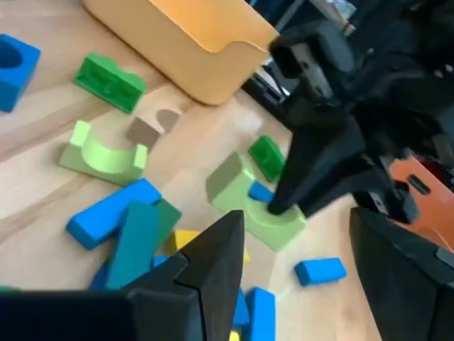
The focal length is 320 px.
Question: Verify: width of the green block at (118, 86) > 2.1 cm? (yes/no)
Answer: yes

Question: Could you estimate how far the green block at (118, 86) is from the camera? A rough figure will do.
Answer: 33 cm

